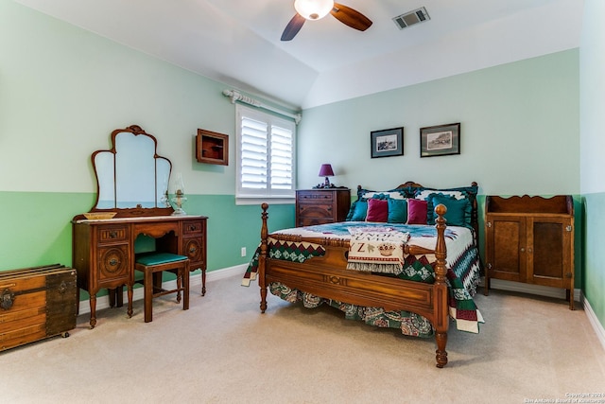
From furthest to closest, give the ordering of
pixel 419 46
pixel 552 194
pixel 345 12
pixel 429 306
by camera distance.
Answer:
1. pixel 419 46
2. pixel 552 194
3. pixel 345 12
4. pixel 429 306

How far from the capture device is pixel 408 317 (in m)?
2.16

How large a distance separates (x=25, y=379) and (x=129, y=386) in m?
0.66

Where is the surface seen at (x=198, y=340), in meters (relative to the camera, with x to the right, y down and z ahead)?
(-0.80, 1.06, 2.30)

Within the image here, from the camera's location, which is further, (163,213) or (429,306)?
(163,213)

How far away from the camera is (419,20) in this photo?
3.40 m

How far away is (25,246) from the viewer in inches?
98.8

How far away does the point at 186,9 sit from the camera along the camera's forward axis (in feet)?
9.96

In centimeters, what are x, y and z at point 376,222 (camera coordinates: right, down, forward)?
(94, 26, 379)

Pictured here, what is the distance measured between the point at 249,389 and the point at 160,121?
2946 mm

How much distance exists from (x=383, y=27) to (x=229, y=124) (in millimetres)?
2305

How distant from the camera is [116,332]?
2.43 metres

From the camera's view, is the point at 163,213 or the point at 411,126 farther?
the point at 411,126

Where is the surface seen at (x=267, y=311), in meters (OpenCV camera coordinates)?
(-0.33, 1.05, 2.87)

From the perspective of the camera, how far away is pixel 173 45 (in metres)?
3.33

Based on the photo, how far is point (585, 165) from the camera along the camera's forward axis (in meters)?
2.92

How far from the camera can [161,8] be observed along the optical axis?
2.92 metres

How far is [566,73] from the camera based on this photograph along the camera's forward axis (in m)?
3.22

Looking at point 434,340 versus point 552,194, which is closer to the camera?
point 434,340

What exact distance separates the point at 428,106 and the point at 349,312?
307cm

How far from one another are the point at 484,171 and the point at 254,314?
319cm

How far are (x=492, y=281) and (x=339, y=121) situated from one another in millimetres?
3152

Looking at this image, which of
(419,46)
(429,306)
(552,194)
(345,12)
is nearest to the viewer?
(429,306)
